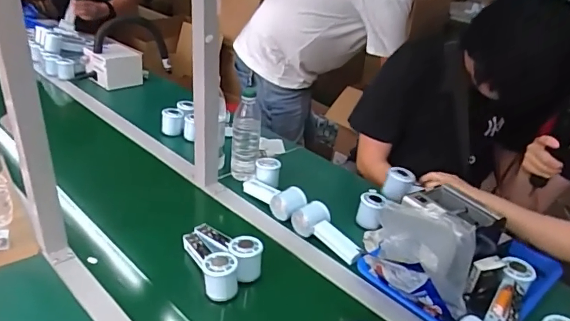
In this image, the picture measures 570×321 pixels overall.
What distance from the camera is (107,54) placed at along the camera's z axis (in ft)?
4.68

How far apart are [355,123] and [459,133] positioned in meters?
0.26

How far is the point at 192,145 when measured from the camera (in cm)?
118.3

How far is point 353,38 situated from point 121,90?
82.0cm

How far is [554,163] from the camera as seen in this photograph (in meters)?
0.88

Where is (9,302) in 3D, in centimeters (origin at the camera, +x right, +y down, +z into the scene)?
(-42.0, 21.6, 68.9)

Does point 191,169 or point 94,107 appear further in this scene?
point 94,107

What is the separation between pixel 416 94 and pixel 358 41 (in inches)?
22.87

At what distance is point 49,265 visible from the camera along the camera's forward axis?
0.76 meters

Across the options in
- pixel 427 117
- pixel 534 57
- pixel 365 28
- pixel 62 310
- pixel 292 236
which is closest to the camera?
pixel 62 310

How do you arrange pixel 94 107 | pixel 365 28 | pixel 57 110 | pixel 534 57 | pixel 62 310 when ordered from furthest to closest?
pixel 365 28 > pixel 57 110 > pixel 94 107 > pixel 534 57 > pixel 62 310

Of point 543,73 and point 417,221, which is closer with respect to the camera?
point 417,221

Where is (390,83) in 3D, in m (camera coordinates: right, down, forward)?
(0.270, -0.198, 1.159)

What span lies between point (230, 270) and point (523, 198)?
0.68 metres

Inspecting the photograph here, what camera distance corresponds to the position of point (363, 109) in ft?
3.94

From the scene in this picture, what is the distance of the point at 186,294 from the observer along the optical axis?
115.9 centimetres

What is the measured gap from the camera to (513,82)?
3.316ft

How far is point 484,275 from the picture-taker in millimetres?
737

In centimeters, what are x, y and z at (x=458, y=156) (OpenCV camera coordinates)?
(43.2, -1.1, 112.7)

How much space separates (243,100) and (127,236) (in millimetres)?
574

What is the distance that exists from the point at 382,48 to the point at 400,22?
0.12 meters

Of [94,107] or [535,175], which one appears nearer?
[535,175]

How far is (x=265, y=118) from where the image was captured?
160.9cm
